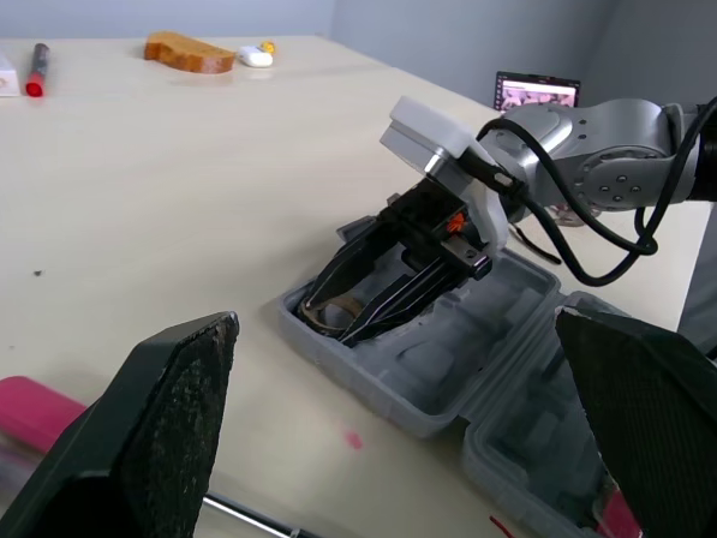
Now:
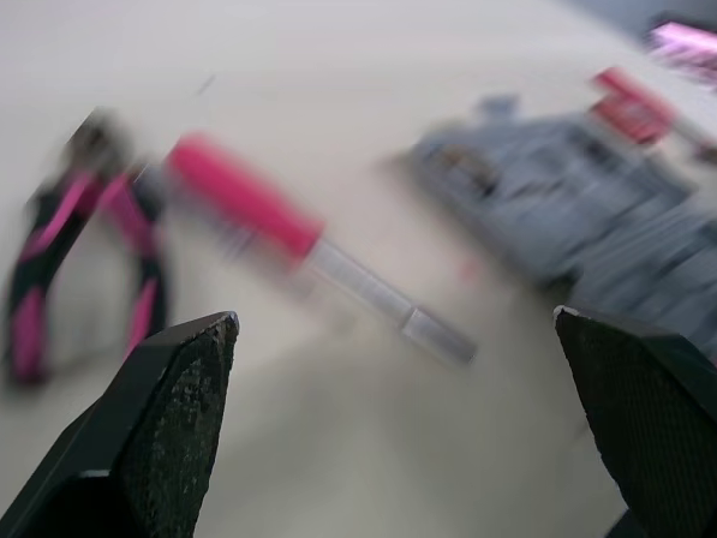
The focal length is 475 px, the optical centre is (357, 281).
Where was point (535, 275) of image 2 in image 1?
[424, 429]
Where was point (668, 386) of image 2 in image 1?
on the gripper
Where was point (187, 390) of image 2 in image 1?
on the gripper
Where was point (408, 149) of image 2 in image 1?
[274, 299]
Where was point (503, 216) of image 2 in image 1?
[381, 365]
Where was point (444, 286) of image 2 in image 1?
[329, 477]
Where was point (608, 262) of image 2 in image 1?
[491, 393]
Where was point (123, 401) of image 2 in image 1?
on the gripper
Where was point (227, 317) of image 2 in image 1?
on the gripper
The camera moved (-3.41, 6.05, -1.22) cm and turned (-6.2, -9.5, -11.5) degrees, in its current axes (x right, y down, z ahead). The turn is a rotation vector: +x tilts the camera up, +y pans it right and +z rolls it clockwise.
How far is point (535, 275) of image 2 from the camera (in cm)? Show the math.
Match in image 1: (424, 429)
Lens distortion: small
Without the rotation = (424, 429) rotated by (6.2, 9.5, 11.5) degrees = (477, 396)
Shift in y = 396 − 275 = 121 px
Pixels from centre = 396 − 281 = 115 px
Depth = (focal length × move down − pixels from centre × move ahead) / shift = (475 × 6.05 − 115 × (-1.22)) / 121 = (2873.75 − (-140.3)) / 121 = 3014.05 / 121 = 24.9 cm
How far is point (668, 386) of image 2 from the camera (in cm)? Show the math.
Match in image 1: it moves with the camera, so can't triangulate
Estimated depth ≈ 6.7 cm
